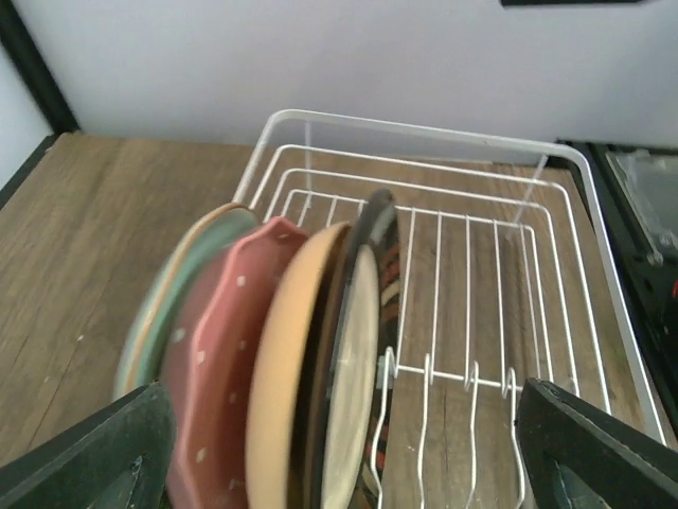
> The point at (504, 172) is less than 100 cm from camera, true?
yes
> Identify whichever of the point at (159, 352) and the point at (57, 89) lies farther from the camera. Reply in plain English.
I think the point at (57, 89).
> From where this photo was taken, how far away is the point at (128, 241) (cm)? Reply in plain English.
The depth is 45.9 cm.
> what depth is the point at (117, 72) at
Measure in cm. Reply in plain English.
Depth: 56.0 cm.
